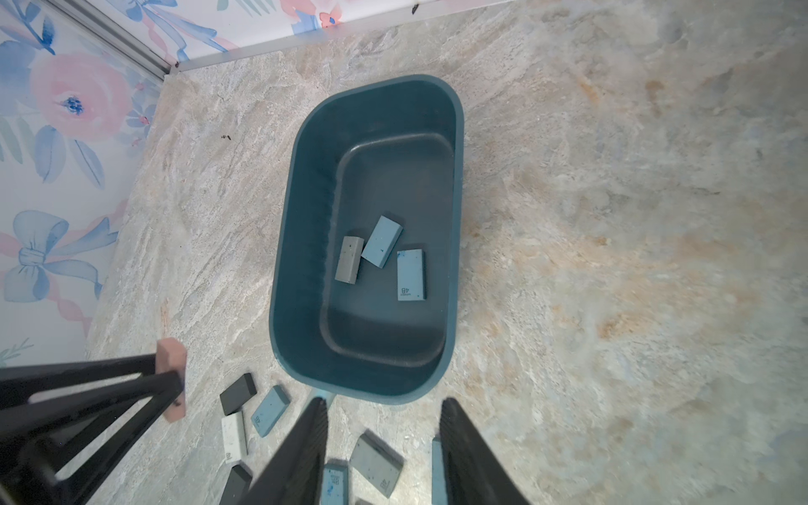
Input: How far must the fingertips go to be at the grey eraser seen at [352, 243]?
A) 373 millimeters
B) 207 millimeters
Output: B) 207 millimeters
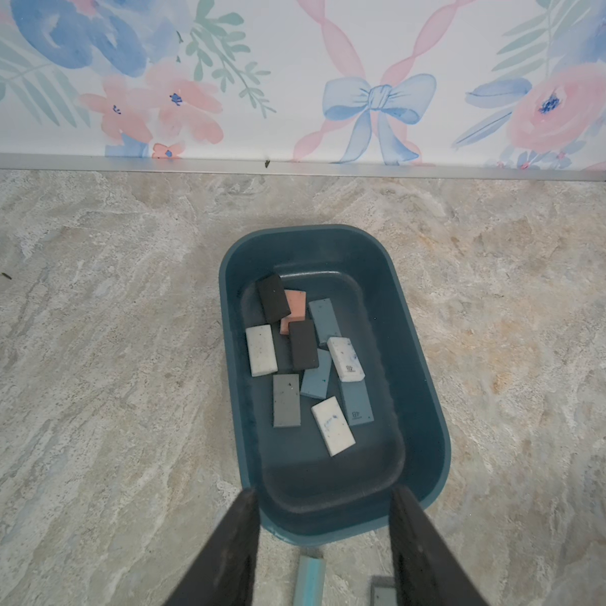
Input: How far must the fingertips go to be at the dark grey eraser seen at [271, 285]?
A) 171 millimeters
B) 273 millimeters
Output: B) 273 millimeters
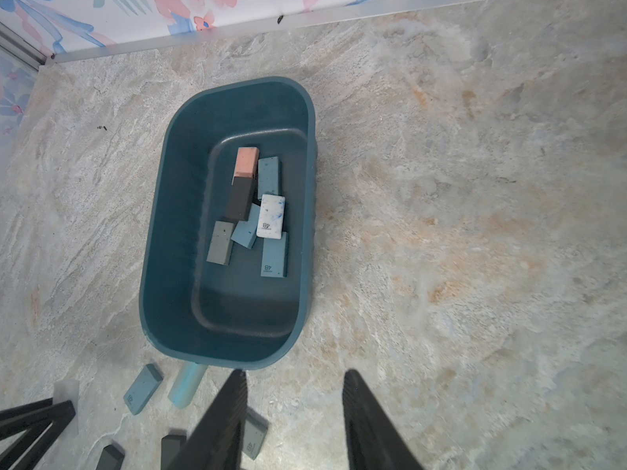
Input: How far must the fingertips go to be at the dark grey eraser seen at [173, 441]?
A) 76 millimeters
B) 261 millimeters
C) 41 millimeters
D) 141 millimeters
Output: B) 261 millimeters
